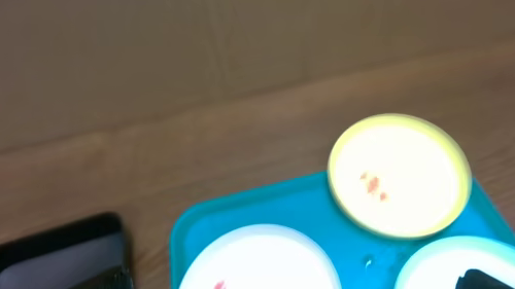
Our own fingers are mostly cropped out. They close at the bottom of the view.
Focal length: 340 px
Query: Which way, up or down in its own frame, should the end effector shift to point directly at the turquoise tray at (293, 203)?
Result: down
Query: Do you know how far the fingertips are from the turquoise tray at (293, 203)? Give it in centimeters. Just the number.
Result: 37.2
